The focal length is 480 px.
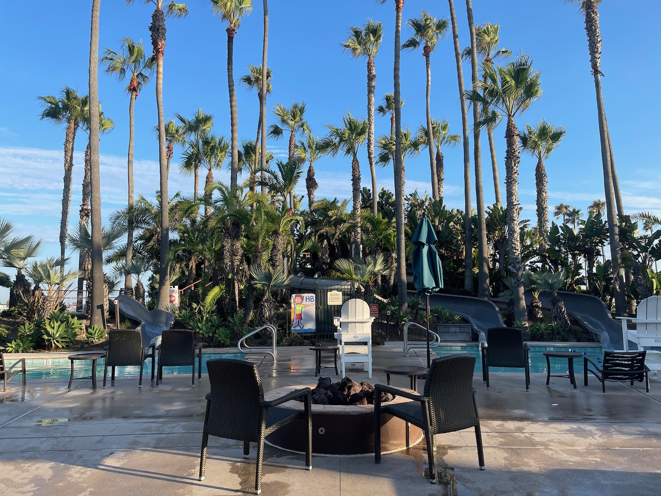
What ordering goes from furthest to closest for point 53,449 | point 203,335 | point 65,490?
point 203,335 → point 53,449 → point 65,490

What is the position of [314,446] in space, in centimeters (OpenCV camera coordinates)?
(-15, 186, 448)

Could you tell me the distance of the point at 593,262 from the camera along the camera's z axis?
74.4 feet

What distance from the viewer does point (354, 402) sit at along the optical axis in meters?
4.91

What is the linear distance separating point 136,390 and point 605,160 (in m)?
19.0

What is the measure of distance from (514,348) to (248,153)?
84.0 feet

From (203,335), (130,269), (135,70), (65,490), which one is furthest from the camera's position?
(135,70)

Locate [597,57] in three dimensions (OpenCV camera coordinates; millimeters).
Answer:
(10902, -7760, 19609)

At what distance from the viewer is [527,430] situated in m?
5.21

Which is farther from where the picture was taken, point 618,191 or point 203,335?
point 618,191

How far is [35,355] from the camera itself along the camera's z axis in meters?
12.6

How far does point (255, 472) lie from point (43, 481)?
173cm

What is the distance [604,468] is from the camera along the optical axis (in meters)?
4.03

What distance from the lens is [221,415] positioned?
384cm

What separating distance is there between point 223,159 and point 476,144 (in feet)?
56.2

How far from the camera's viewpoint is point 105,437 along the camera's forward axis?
16.7 ft

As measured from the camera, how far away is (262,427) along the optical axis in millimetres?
3676

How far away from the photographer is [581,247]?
22281 millimetres

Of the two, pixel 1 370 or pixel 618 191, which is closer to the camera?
pixel 1 370

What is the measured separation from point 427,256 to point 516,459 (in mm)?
4223

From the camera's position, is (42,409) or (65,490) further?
(42,409)

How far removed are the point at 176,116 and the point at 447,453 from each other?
32739 mm

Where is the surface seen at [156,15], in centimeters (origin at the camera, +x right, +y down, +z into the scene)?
(-757, -1013, 2089)
